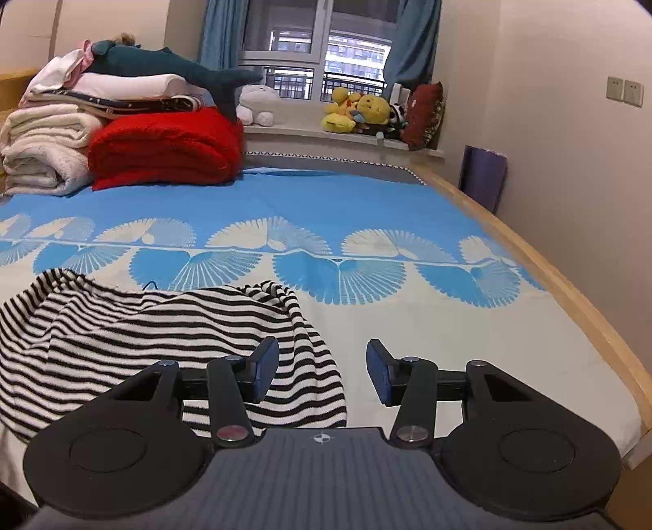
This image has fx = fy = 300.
Q1. Find the distance between point [342, 290] and the camera. Use inches.
A1. 20.9 in.

Q2. What's the camera's distance to point [181, 195], in inches?
A2. 34.5 in.

Q3. depth of point [223, 250]
Use inches.
A3. 23.9 in.

Q4. Which of point [167, 141] and point [504, 40] is the camera farther from?
A4. Point [504, 40].

Q5. Does point [98, 180] lie beyond 50 in of the camera? Yes or no?
A5. No.

